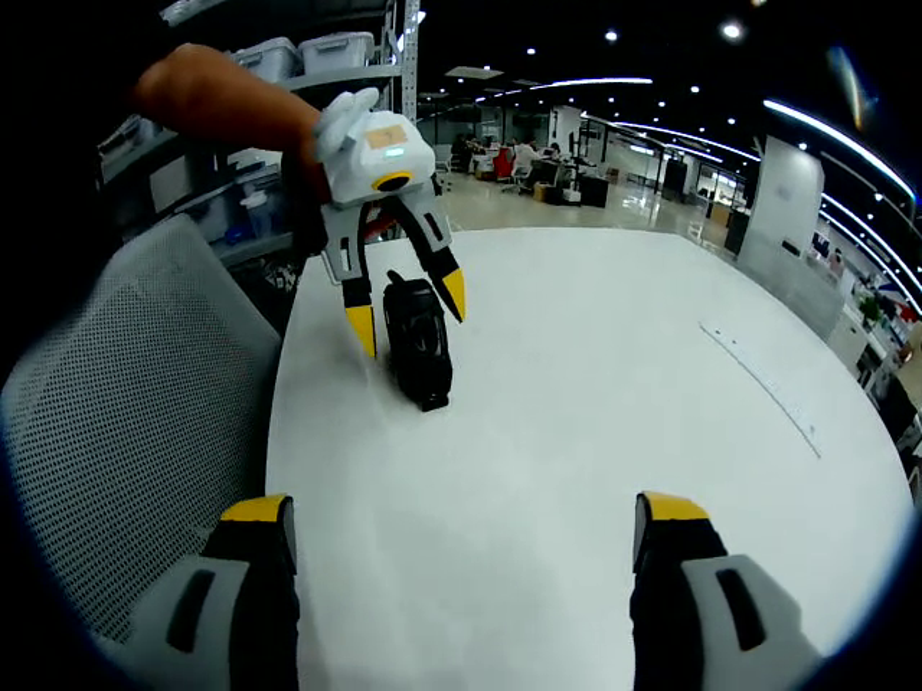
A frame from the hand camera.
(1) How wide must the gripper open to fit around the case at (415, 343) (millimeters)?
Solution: Around 47 mm, I'd say.
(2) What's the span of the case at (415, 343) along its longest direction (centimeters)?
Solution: Maybe 11.0 cm.
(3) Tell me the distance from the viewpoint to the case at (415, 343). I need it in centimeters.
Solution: 23.1 cm from the camera.
